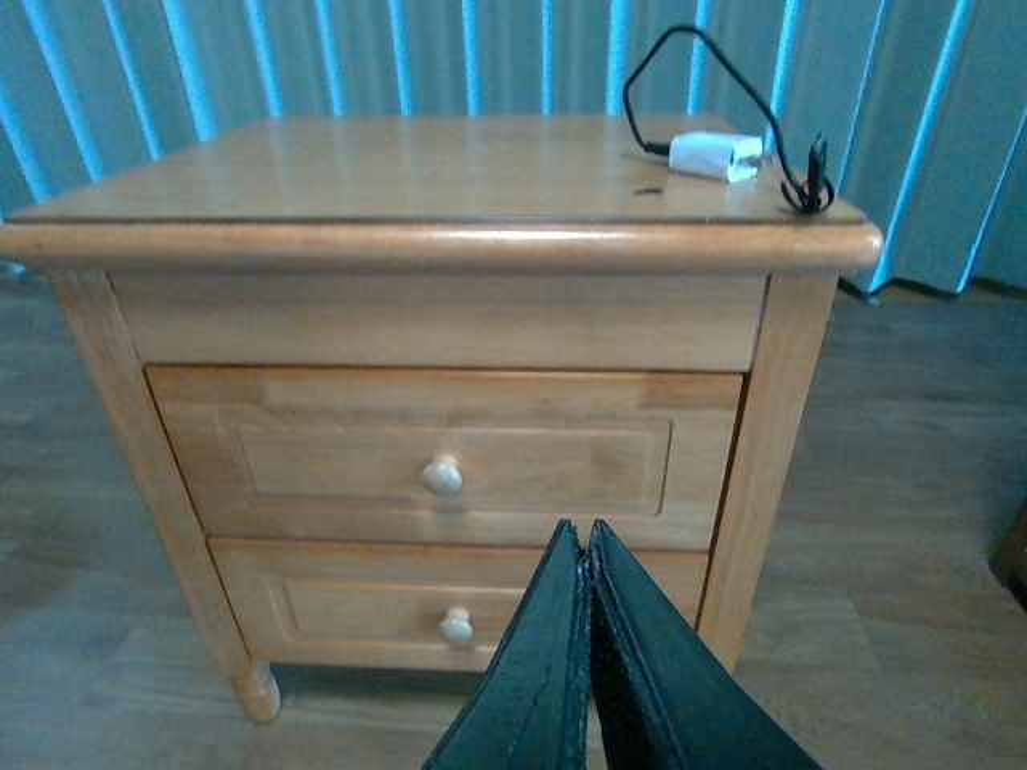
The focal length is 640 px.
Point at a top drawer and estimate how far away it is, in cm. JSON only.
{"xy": [475, 321], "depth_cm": 36.3}
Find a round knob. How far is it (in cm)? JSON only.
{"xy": [443, 477], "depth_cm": 40.2}
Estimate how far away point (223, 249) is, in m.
0.335
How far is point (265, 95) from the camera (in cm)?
134.7
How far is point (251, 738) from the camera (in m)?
0.608
